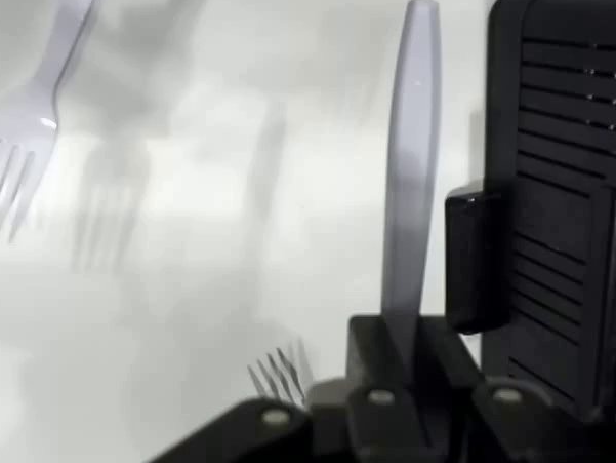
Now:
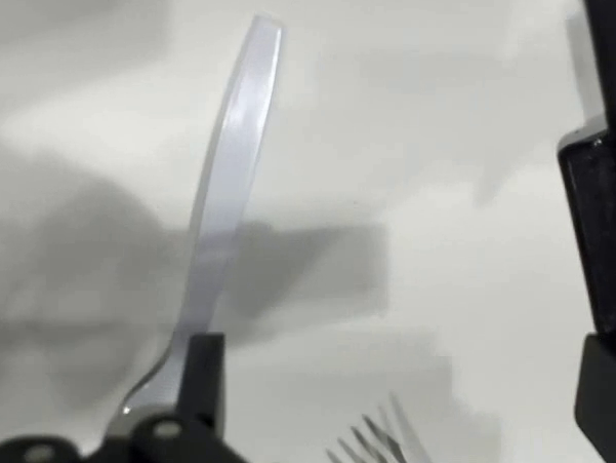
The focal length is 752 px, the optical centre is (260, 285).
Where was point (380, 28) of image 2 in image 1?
[347, 95]
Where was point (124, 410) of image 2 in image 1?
[124, 313]
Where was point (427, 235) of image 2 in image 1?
[347, 237]
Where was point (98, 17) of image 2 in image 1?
[164, 56]
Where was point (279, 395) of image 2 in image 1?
[226, 323]
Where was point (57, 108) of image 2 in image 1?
[125, 110]
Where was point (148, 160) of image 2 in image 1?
[175, 154]
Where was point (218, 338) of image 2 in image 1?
moved
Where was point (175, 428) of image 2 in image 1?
on the gripper
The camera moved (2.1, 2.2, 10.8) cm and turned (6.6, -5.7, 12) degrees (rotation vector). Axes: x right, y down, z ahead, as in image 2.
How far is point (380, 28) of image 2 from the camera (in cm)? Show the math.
In image 1: (347, 95)
Lens distortion: small
Corrected for the turn = (347, 95) rotated by (-6.6, 5.7, -12) degrees = (388, 161)
Shift in y = 161 - 28 = 133 px
Pixels from centre = 161 - 285 = -124 px
Depth = (focal length × move down - pixels from centre × move ahead) / shift = (752 × 2.2 - (-124) × 10.8) / 133 = (1654.4 - (-1339.2)) / 133 = 2993.6 / 133 = 22.5 cm
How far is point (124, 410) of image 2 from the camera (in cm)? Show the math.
In image 1: (124, 313)
Lens distortion: small
Corrected for the turn = (124, 313) rotated by (-6.6, 5.7, -12) degrees = (216, 419)
Shift in x = 216 - 124 = 92 px
Pixels from centre = 216 - 260 = -44 px
Depth = (focal length × move right - pixels from centre × move ahead) / shift = (752 × 2.1 - (-44) × 10.8) / 92 = (1579.2 - (-475.2)) / 92 = 2054.4 / 92 = 22.3 cm
